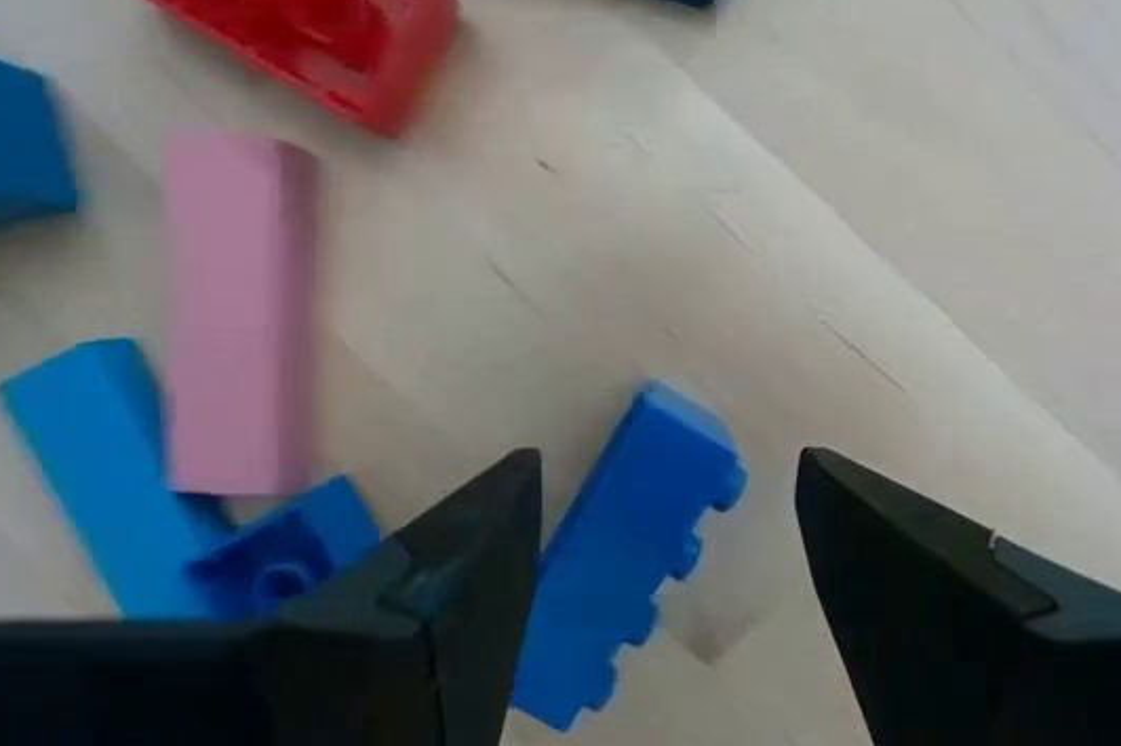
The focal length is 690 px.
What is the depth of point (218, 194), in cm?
13.9
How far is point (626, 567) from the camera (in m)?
0.133
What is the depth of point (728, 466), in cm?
13.1
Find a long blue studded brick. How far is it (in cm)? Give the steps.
Position in the image: (669, 473)
Edge pixels: (560, 526), (659, 587)
Span in pixels = √((659 − 560)² + (587 − 526)²) = 116 px
Physical span ≈ 2.3 cm
Depth = focal length × physical span / span in pixels = 690 × 2.3 / 116 = 13.7 cm
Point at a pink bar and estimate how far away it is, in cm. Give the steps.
Position in the image: (239, 175)
Edge pixels: (240, 135), (240, 494)
Span in pixels = 494 − 135 = 359 px
Physical span ≈ 7.5 cm
Depth = focal length × physical span / span in pixels = 690 × 7.5 / 359 = 14.4 cm
